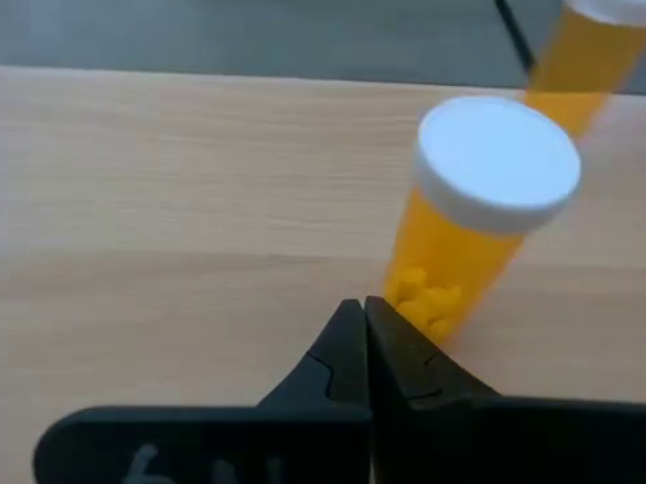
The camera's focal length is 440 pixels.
Which lies at a shorter distance from the camera: the orange bottle @ (x=486, y=202) or pixel (x=614, y=129)?
Answer:
orange bottle @ (x=486, y=202)
what depth is pixel (x=72, y=385) at
Answer in millimetres. No need to be exact. Leave out the unit.
Answer:
107
So is pixel (x=199, y=66) further from the camera than 910 millimetres, would you say? Yes or no?
Answer:
yes
Does the gap between the lens and pixel (x=27, y=55) exceed 4400 millimetres? Yes or no?
Answer:
no
Pixel (x=70, y=45) closer than 4000 millimetres to the lens? Yes or no?
Answer:
yes
